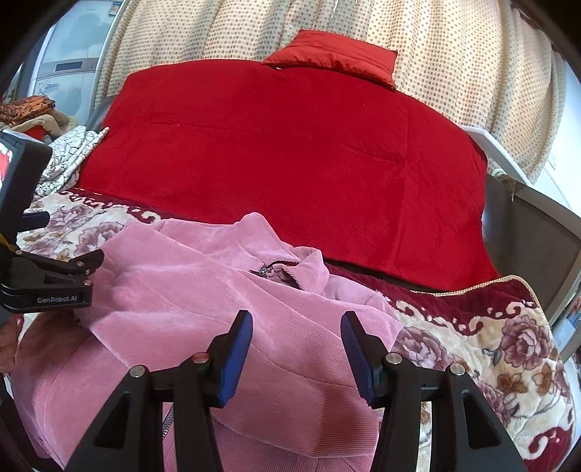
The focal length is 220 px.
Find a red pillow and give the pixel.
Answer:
(330, 55)

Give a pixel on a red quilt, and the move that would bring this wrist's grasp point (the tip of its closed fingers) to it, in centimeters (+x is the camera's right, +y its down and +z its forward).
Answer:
(291, 163), offset (-0.9, -23.9, 33.6)

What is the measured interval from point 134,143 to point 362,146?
64.1cm

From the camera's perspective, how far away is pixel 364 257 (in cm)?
43.2

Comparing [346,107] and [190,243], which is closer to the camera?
[190,243]

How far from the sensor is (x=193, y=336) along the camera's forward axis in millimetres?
156

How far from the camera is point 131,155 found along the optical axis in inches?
18.57

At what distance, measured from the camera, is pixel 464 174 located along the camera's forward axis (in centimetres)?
47.0

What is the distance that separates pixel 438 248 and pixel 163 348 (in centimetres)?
53.6

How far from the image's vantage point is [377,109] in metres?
0.460

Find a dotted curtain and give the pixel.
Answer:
(454, 55)

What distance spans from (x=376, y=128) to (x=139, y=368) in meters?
0.594

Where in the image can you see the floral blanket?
[508,349]

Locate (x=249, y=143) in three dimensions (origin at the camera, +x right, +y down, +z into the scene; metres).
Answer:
(-0.106, -0.263, 0.474)

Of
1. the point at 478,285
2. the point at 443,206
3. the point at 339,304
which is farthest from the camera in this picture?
the point at 443,206

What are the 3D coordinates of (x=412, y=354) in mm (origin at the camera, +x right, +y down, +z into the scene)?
(160, 135, 252)

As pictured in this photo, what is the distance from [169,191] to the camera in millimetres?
464

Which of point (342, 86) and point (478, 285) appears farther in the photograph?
point (342, 86)

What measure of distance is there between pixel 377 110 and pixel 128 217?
2.067 feet

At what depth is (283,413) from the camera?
0.445ft

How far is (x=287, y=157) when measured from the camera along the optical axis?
467 mm
